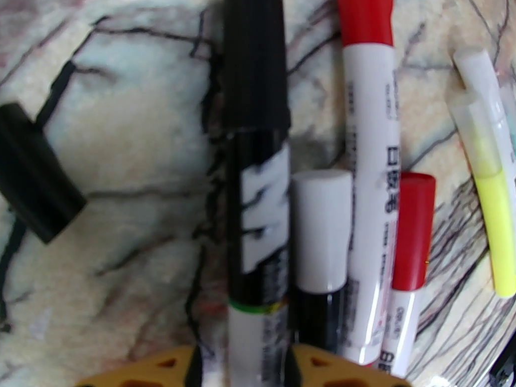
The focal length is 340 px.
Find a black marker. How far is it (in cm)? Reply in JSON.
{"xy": [257, 119], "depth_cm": 7.2}
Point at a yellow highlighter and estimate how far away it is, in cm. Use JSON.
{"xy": [467, 108], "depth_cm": 10.4}
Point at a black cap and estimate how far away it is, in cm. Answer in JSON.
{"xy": [13, 151], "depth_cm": 5.7}
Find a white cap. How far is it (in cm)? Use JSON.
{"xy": [321, 193], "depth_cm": 8.0}
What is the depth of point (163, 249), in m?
0.083
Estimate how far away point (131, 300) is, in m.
0.083
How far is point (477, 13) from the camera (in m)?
0.109
